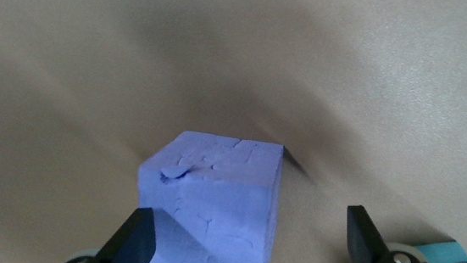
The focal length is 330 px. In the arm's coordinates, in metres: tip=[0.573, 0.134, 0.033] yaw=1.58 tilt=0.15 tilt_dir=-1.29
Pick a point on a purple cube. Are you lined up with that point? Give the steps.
Purple cube: at (213, 214)
Going straight down, the gripper lands at: (251, 210)
Offset right in the picture ~ -0.011 m
Offset up in the picture ~ 0.013 m
Picture right, in the arm's axes = (cos(yaw), sin(yaw)) = (cos(1.58), sin(1.58)) = (-0.009, 1.000)
Picture up, in the arm's axes = (-sin(yaw), cos(yaw)) = (-1.000, -0.009)
Move = offset right * picture right + offset up * picture up = -0.011 * (-0.009, 1.000) + 0.013 * (-1.000, -0.009) = (-0.013, -0.011) m
New position = tip + move = (0.573, 0.134) + (-0.013, -0.011) = (0.560, 0.123) m
Length of the move = sqrt((-0.013)**2 + (-0.011)**2) = 0.017 m
Lined up (within 0.02 m)? 0.017 < 0.02, so yes
